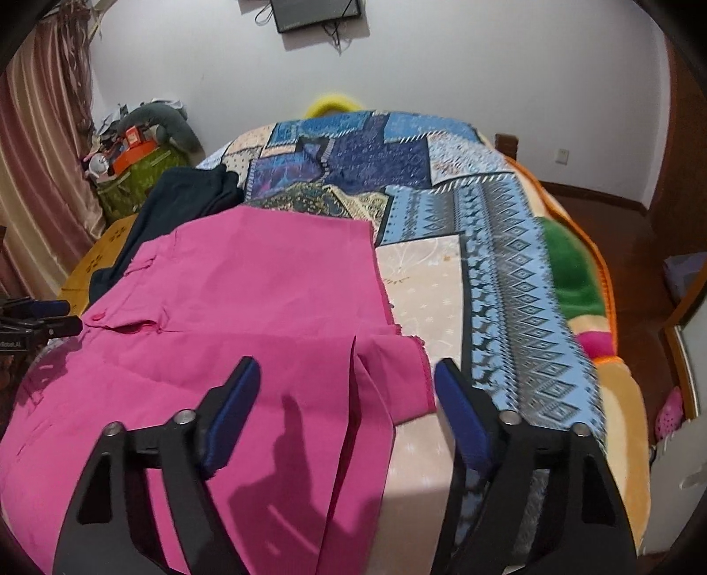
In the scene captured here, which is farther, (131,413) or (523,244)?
(523,244)

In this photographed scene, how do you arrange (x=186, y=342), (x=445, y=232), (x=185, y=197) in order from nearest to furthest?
(x=186, y=342) < (x=445, y=232) < (x=185, y=197)

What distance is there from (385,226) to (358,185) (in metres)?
0.138

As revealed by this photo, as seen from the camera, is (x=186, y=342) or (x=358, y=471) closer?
(x=358, y=471)

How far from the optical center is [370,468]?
12.2 centimetres

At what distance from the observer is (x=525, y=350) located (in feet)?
0.480

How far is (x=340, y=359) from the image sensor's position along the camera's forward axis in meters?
0.135

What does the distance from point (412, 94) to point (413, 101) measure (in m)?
0.034

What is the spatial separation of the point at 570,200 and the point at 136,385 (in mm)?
1915

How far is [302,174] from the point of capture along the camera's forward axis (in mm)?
513

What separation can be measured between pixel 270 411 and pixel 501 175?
370mm

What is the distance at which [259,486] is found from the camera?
0.359ft

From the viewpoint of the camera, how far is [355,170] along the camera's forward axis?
1.497 ft

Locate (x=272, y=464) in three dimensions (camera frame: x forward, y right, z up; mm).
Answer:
(119, -38, -89)

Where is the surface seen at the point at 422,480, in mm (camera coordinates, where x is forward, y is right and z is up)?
(114, 40, -97)

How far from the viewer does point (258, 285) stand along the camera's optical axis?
22.9cm

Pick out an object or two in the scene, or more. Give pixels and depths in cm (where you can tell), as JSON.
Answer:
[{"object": "blue patchwork quilt", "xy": [508, 247], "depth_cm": 22.5}, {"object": "white wall", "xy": [464, 66]}]

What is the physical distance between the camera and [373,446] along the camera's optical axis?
0.129 m
